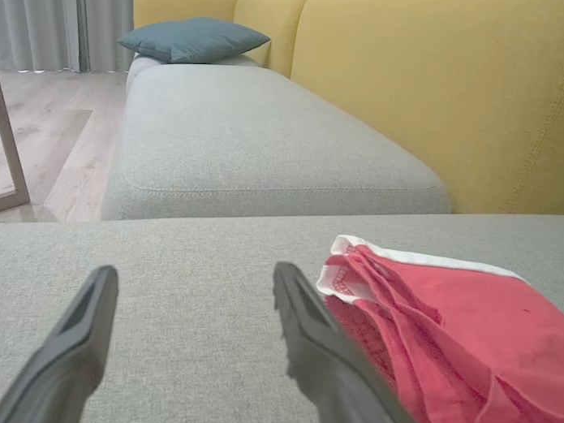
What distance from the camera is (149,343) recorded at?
0.788 ft

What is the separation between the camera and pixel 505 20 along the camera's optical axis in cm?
69.1

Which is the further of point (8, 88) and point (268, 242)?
point (8, 88)

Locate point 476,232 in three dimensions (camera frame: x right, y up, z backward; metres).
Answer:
(0.197, -0.023, -0.456)

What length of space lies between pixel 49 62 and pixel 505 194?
11.924ft

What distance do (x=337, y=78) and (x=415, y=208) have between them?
653 millimetres

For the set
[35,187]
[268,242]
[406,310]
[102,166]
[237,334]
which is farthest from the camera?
[102,166]

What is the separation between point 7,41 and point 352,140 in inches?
139.97

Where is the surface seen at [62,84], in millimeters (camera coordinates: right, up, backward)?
(-1595, 947, -2702)

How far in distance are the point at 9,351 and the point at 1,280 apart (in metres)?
0.088

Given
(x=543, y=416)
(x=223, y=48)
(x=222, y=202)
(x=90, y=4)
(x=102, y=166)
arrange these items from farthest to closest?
(x=90, y=4)
(x=223, y=48)
(x=102, y=166)
(x=222, y=202)
(x=543, y=416)

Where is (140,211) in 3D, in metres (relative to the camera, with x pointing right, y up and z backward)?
(-0.204, 0.002, -0.554)

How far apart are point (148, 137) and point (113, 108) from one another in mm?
1810

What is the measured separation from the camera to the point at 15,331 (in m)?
0.229

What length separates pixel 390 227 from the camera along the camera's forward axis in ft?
1.470

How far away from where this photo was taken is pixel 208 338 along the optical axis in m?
0.251

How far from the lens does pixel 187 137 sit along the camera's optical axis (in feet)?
2.238

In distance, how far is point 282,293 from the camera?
0.096 metres

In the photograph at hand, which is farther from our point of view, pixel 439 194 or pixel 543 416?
pixel 439 194

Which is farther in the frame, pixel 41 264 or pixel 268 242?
pixel 268 242

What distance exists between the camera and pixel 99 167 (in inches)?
57.17

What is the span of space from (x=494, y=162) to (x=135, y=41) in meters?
1.469

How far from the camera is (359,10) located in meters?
1.123
